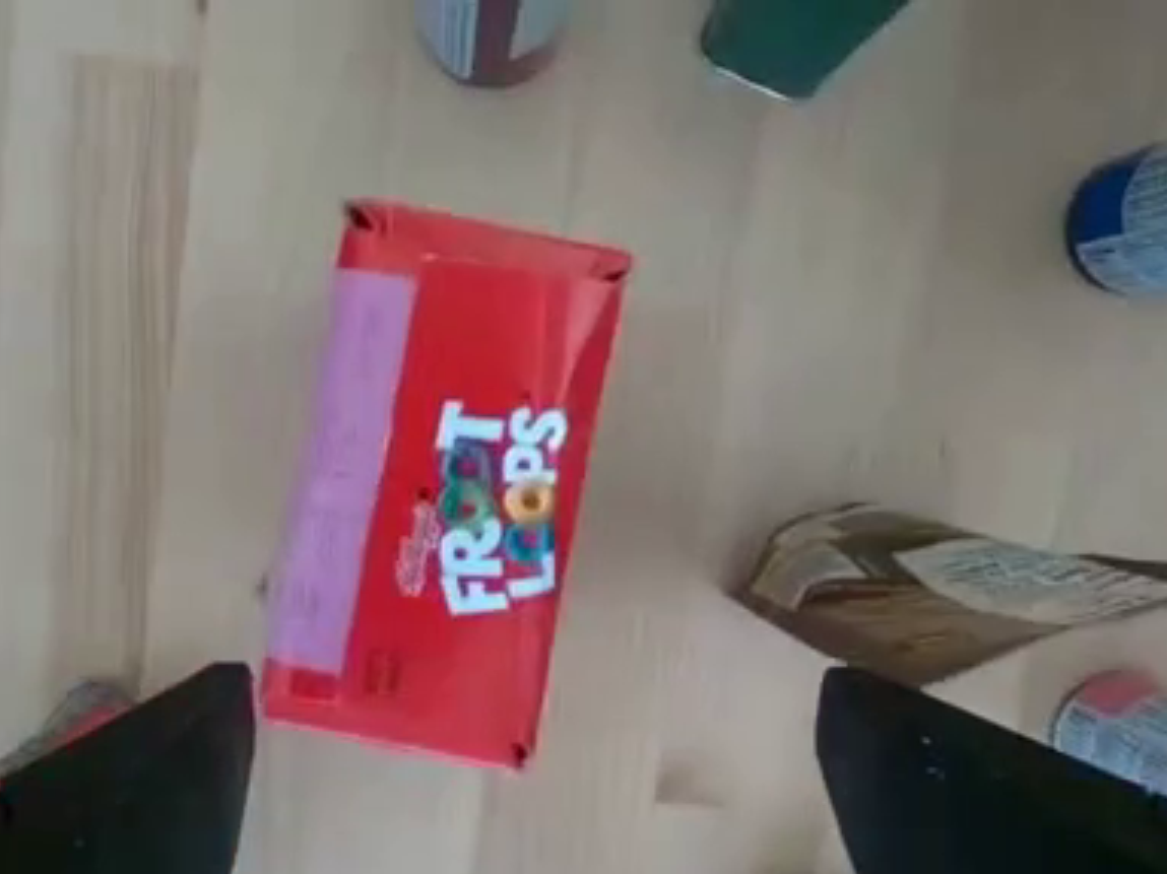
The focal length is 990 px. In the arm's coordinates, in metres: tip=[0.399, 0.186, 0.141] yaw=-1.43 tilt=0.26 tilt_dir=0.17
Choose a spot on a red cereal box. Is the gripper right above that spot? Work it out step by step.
Red cereal box: pixel (434, 516)
Where the gripper would land: (531, 655)
Gap right in the image ≈ -0.013 m
Gap up in the image ≈ 0.019 m
Image right, in the arm's axes = (cos(yaw), sin(yaw)) = (cos(-1.43), sin(-1.43)) = (0.140, -0.990)
Image up, in the arm's axes = (-sin(yaw), cos(yaw)) = (0.990, 0.140)
Move = gap right × image right + gap up × image up = -0.013 × (0.140, -0.990) + 0.019 × (0.990, 0.140) = (0.017, 0.016) m
New position = tip + move = (0.399, 0.186) + (0.017, 0.016) = (0.416, 0.202) m
Distance to move = √(0.017² + 0.016²) = 0.023 m
Lined up (within 0.02 m)? 0.023 ≥ 0.02, so no
